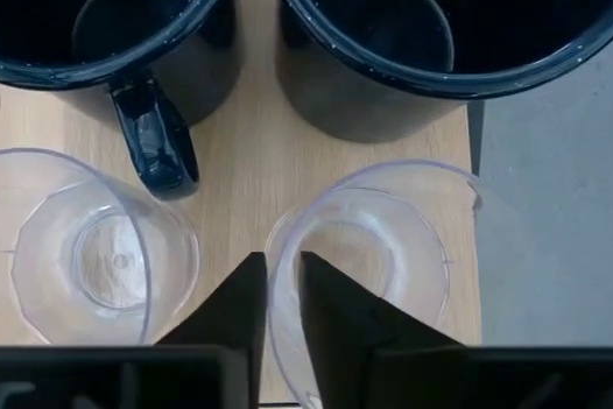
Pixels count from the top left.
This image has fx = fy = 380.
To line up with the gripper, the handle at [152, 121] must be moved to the right in this image.
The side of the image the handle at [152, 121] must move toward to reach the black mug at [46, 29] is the left.
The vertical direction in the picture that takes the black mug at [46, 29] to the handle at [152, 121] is down.
